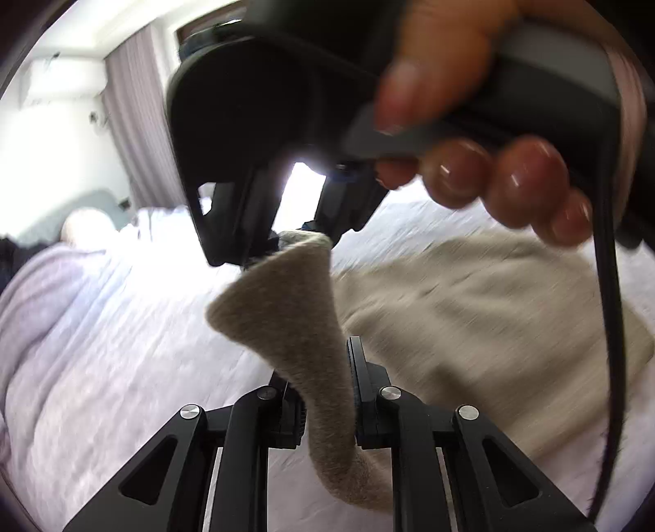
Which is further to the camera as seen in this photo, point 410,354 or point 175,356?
point 175,356

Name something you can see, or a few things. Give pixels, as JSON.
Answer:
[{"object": "beige knit sleeve", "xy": [295, 310]}]

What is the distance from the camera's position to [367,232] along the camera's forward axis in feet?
1.395

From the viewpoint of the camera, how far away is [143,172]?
1.683 metres

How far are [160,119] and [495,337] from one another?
92.06 inches

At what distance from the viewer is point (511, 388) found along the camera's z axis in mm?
140

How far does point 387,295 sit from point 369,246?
12.7cm

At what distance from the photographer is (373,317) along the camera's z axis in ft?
0.837

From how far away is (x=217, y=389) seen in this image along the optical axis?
25.1cm

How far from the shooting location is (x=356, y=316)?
0.264 metres

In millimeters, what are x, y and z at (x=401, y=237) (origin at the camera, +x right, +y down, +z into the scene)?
(113, -67, 380)

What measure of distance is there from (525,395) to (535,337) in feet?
0.186

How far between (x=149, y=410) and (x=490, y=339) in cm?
39.8

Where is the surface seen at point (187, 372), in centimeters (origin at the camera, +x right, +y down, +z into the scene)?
(-18.9, 12.3, 28.4)

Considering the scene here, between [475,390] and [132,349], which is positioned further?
[132,349]

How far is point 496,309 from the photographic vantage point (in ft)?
0.670

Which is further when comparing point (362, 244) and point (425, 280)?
point (362, 244)

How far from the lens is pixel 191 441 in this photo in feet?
0.169
